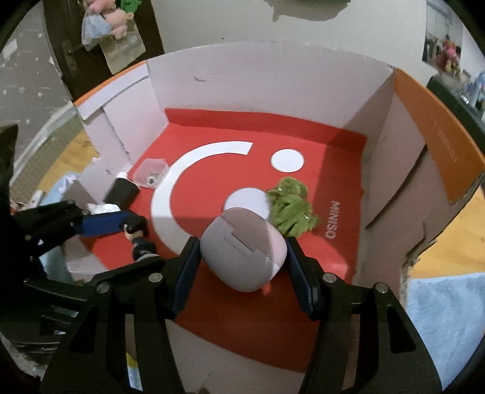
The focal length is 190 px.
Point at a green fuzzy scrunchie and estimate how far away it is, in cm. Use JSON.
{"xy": [292, 216], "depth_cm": 11.9}
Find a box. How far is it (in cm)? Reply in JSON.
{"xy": [128, 112], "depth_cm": 18.5}
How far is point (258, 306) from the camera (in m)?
0.10
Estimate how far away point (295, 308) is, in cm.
10.0
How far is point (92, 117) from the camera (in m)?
0.14
